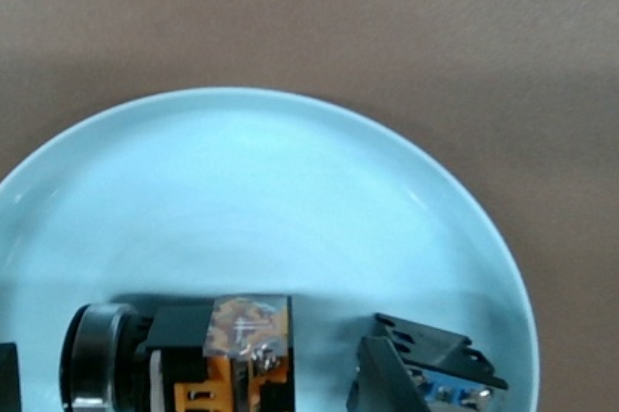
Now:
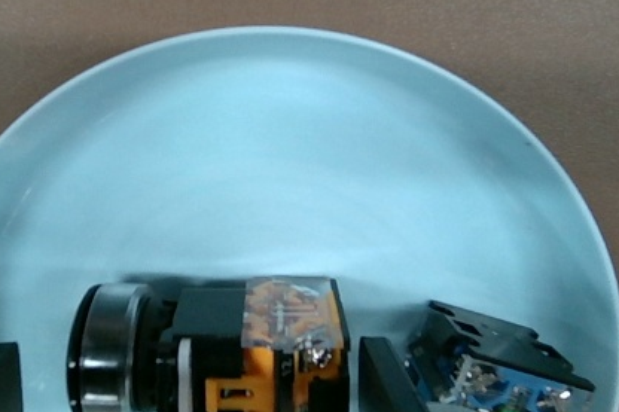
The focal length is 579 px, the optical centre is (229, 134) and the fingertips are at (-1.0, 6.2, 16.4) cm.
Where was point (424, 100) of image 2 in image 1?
[363, 143]
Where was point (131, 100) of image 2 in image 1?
[117, 145]
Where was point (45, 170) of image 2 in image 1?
[46, 202]
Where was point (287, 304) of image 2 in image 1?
[248, 319]
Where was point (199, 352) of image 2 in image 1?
[168, 361]
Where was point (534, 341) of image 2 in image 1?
[464, 347]
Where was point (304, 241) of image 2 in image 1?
[266, 264]
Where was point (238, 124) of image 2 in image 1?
[208, 164]
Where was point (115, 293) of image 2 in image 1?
[101, 312]
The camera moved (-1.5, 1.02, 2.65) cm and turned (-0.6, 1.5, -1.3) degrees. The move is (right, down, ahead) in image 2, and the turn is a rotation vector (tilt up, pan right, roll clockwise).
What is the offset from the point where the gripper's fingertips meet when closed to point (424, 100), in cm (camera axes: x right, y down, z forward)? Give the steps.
In image 1: (363, 143)
Lens distortion: small
Corrected for the turn = (363, 143) rotated by (0.6, -1.5, 1.3) degrees = (347, 140)
Parallax in x = 347 − 424 = -77 px
Pixels from centre = 347 − 229 = 118 px
Depth = (focal length × move right − pixels from centre × move ahead) / parallax = (579 × (-1.5) − 118 × 2.65) / (-77) = (-868.5 − 312.7) / (-77) = -1181.2 / (-77) = 15.3 cm
Right of the camera = (x − centre x) × depth / focal length = (424 − 229) × 15.3 / 579 = 5.2 cm
Down from the camera = (y − centre y) × depth / focal length = (100 − 134) × 15.3 / 579 = -0.9 cm
Offset = (right, down, depth) − fingertips = (5.2, -0.9, 15.3) − (-1.0, 6.2, 16.4) = (6.2, -7.1, -1.1) cm
Would closing now pinch that exact spot? no
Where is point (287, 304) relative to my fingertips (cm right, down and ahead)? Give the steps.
In image 1: (248, 319)
Lens distortion: small
Corrected for the turn = (248, 319) rotated by (0.6, -1.5, 1.3) degrees = (229, 312)
Parallax in x = 229 − 287 = -58 px
Pixels from centre = 229 − 229 = 0 px
Depth = (focal length × move right − pixels from centre × move ahead) / parallax = (579 × (-1.5) − 0 × 2.65) / (-58) = (-868.5 − 0) / (-58) = -868.5 / (-58) = 15.0 cm
Right of the camera = (x − centre x) × depth / focal length = (287 − 229) × 15.0 / 579 = 1.5 cm
Down from the camera = (y − centre y) × depth / focal length = (304 − 134) × 15.0 / 579 = 4.4 cm
Offset = (right, down, depth) − fingertips = (1.5, 4.4, 15.0) − (-1.0, 6.2, 16.4) = (2.5, -1.8, -1.4) cm
Would closing now pinch that exact spot? no
